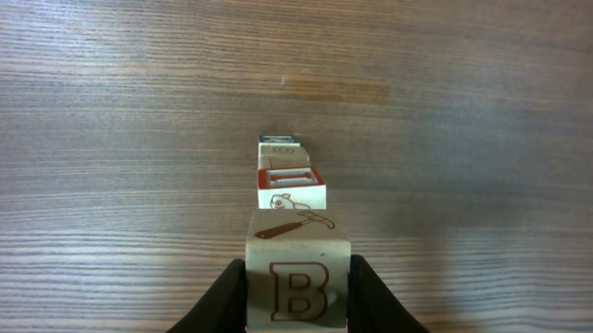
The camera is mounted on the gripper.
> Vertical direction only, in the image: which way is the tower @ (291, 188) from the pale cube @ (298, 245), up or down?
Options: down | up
up
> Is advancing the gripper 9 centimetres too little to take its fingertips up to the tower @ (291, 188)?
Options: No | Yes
No
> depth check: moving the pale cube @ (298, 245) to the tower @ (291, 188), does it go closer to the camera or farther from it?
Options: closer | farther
farther
